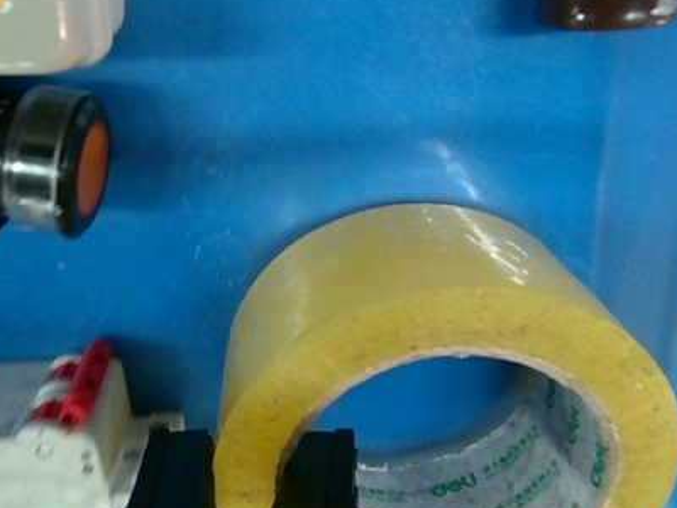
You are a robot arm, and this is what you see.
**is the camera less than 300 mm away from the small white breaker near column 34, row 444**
yep

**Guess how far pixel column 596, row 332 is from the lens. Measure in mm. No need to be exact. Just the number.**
135

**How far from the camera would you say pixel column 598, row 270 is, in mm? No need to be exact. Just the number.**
196

